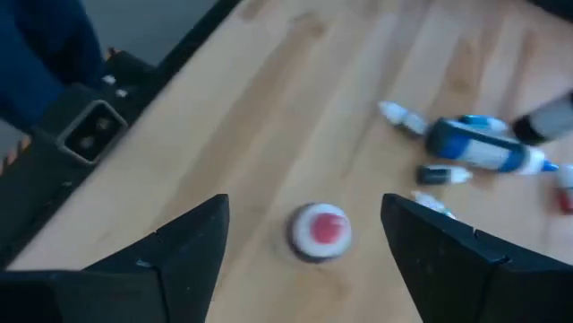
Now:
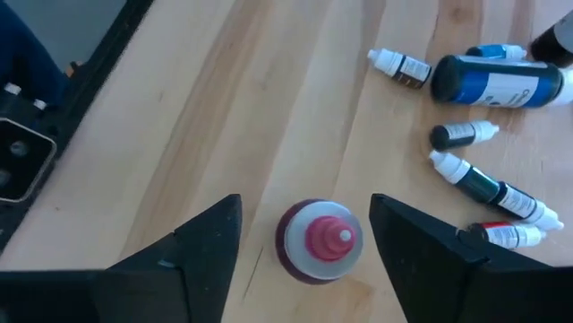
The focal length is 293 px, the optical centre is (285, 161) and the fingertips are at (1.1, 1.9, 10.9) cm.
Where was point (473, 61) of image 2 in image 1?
[460, 127]
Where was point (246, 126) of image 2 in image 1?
[272, 140]
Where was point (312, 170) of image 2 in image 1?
[319, 183]
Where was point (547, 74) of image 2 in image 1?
[517, 149]
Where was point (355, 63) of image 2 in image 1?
[368, 108]
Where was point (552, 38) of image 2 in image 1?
[526, 123]
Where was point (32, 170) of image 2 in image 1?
[105, 142]
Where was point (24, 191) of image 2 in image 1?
[95, 156]
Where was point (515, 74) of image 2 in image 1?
[491, 144]
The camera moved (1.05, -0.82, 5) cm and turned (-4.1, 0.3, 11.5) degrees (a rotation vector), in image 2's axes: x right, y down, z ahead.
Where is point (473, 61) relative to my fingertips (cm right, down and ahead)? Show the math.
Same point in image 1: (460, 127)
Lens distortion: small
Without the rotation = (460, 127) rotated by (4.1, -0.3, -11.5) degrees = (448, 71)
Disparity in x = 448 - 473 = -25 px
Pixels from centre = 448 - 285 = 163 px
Depth = (focal length * move right - pixels from centre * move ahead) / disparity = (293 * 1.05 - 163 * 5) / (-25) = (307.65 - 815) / (-25) = -507.35 / (-25) = 20.3 cm
Right of the camera: about 13.2 cm
Down from the camera: about -7.0 cm
From the fingertips = (right, down, depth) - fingertips = (13.2, -7.0, 20.3) - (1.1, 1.9, 10.9) = (12.1, -8.9, 9.4) cm
Between the fingers? no
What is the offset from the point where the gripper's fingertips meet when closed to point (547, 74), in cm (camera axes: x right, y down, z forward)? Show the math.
Same point in image 1: (517, 149)
Lens distortion: small
Without the rotation = (517, 149) rotated by (4.1, -0.3, -11.5) degrees = (508, 82)
Disparity in x = 508 - 547 = -39 px
Pixels from centre = 508 - 285 = 223 px
Depth = (focal length * move right - pixels from centre * move ahead) / disparity = (293 * 1.05 - 223 * 5) / (-39) = (307.65 - 1115) / (-39) = -807.35 / (-39) = 20.7 cm
Right of the camera: about 18.7 cm
Down from the camera: about -6.2 cm
From the fingertips = (right, down, depth) - fingertips = (18.7, -6.2, 20.7) - (1.1, 1.9, 10.9) = (17.6, -8.1, 9.8) cm
Between the fingers? no
